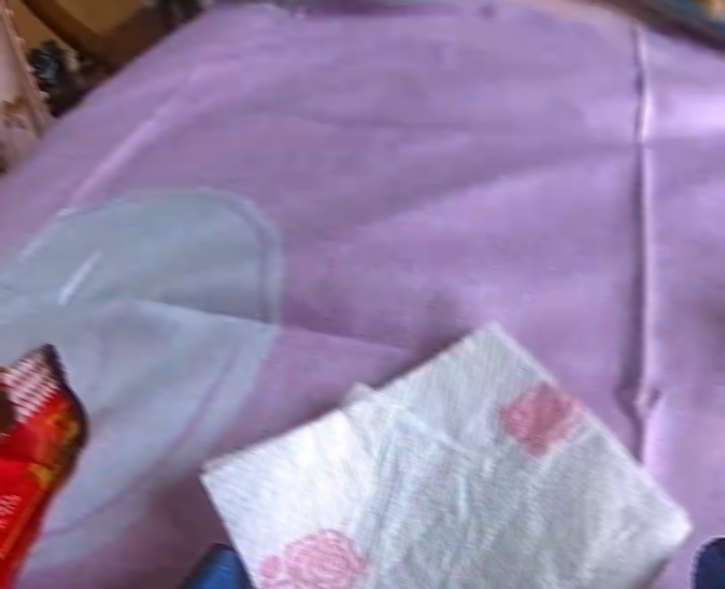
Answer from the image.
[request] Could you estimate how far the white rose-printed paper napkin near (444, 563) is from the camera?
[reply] 10.5 centimeters
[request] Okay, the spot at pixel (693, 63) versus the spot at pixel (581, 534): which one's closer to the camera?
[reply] The spot at pixel (581, 534)
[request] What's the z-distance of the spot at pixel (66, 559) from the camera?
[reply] 11.8 centimeters
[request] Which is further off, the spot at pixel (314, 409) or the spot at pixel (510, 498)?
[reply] The spot at pixel (314, 409)
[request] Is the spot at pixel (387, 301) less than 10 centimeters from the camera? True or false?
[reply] False
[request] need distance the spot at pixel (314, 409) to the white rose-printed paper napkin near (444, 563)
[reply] 5.2 centimeters
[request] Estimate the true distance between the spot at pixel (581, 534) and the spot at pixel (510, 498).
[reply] 1.8 centimeters
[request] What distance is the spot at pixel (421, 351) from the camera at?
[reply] 14.7 centimeters
